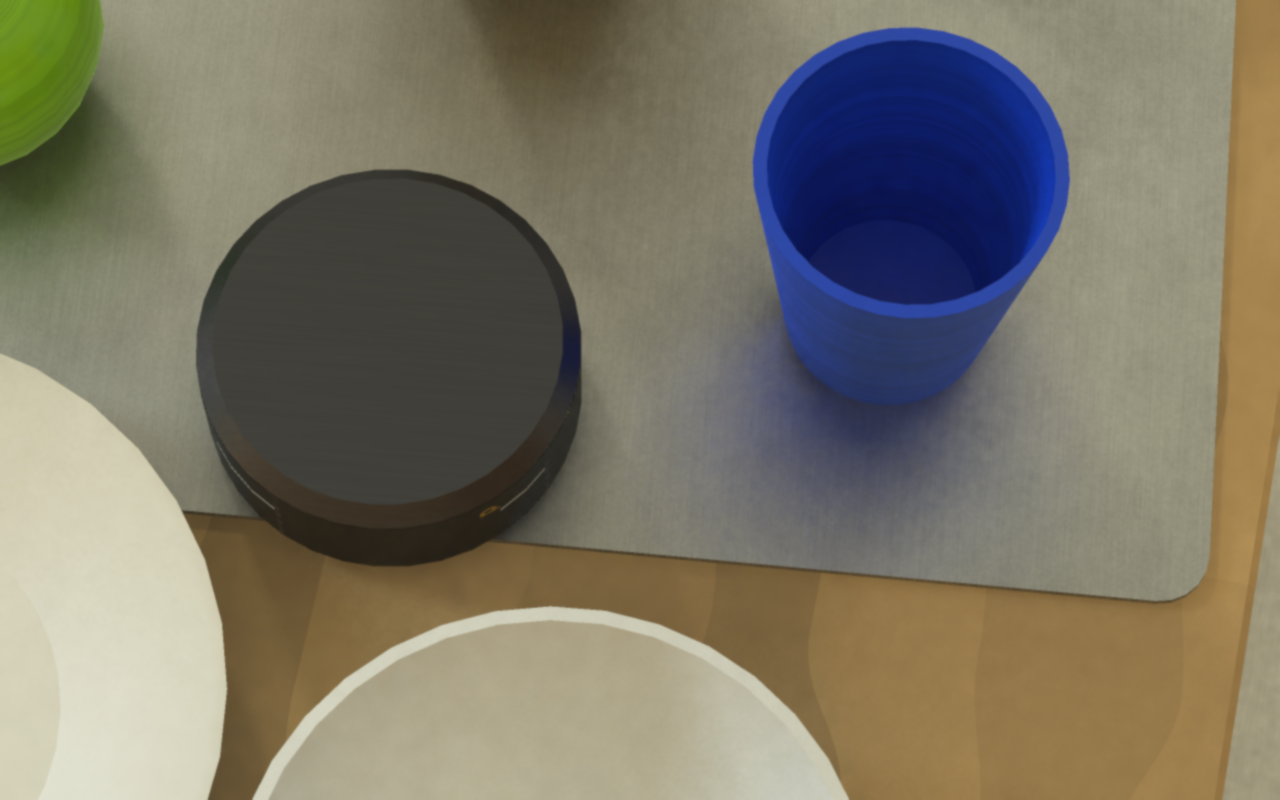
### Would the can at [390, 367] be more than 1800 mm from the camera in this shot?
nope

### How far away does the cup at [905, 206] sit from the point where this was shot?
926 mm

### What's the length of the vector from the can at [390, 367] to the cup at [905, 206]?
128 mm

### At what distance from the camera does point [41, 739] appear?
887 mm

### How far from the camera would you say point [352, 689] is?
859 mm

